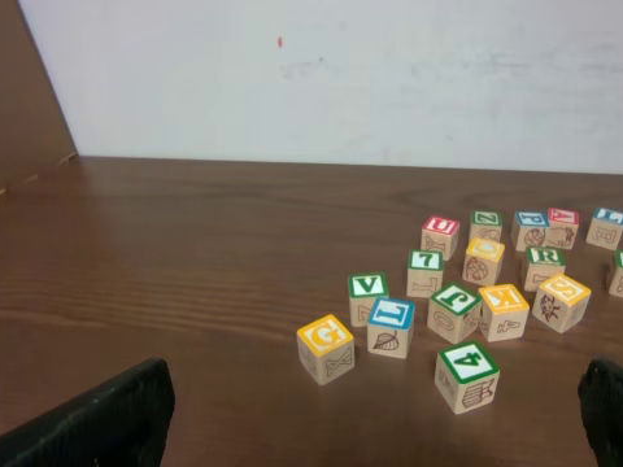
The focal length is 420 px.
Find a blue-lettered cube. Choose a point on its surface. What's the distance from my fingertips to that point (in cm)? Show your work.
Where the fingertips would meet: pixel (368, 383), depth ≈ 9.5 cm
Blue-lettered cube: pixel (391, 323), depth ≈ 29.9 cm
Forward = object depth − fingertip depth = 29.9 − 9.5 = 20.4 cm
Right of the fingertips ≈ 1.4 cm
Down from the fingertips ≈ 3.0 cm
Total distance = √(forward² + right² + down²) = √(20.4² + 1.4² + 3.0²) = 20.7 cm
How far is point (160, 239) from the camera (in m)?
0.452
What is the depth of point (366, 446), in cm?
25.4
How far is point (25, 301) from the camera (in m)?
0.367
